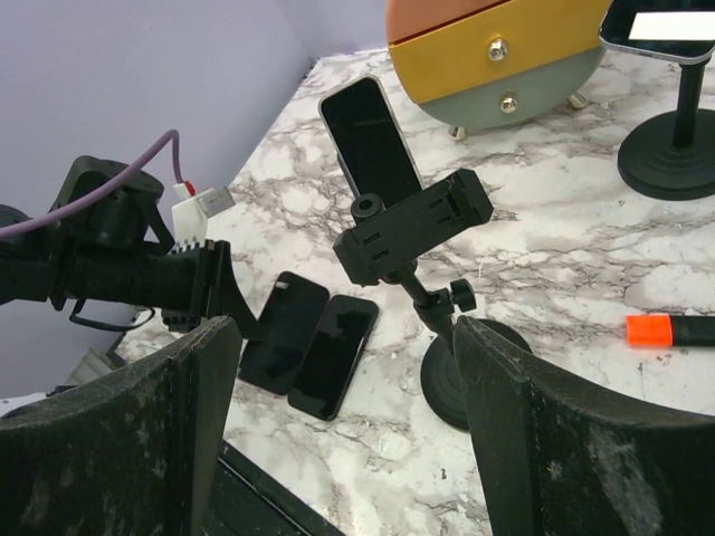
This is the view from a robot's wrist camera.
does point (72, 57) sit further than 1100 mm away from the lens
Write 1 for yes and 0 for no.
0
Give me the depth of point (646, 67).
529 mm
I need to know which is nearer the camera, point (356, 487) or point (242, 254).
point (356, 487)
